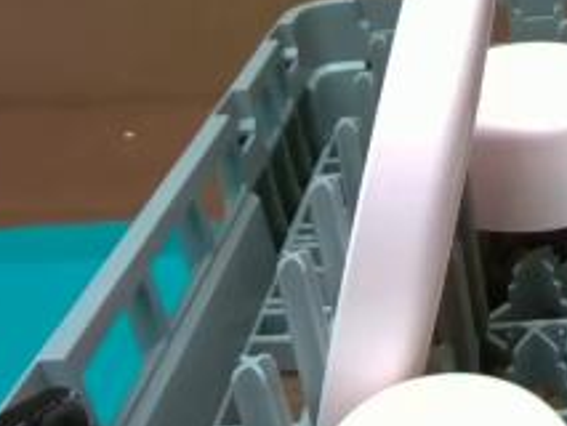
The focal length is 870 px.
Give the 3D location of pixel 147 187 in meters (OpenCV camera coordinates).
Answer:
(-0.082, -0.018, 0.591)

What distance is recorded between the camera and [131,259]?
31.3 centimetres

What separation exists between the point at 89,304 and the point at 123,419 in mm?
42

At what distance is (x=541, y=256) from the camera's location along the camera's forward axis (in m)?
0.362

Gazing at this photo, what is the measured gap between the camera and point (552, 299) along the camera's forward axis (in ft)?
1.196

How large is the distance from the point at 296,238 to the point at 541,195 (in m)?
0.144

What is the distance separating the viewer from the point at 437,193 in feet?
0.641

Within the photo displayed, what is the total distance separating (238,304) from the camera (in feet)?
1.280

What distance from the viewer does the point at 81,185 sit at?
61.6cm

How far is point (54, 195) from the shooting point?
612 mm

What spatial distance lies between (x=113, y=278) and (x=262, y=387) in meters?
0.071

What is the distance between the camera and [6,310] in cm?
49.5

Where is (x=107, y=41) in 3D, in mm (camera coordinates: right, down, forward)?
(-130, -134, 709)

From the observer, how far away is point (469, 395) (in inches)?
7.30

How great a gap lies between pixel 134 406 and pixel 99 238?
213 mm

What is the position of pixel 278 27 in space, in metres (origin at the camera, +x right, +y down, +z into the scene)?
(-0.002, -0.105, 0.498)
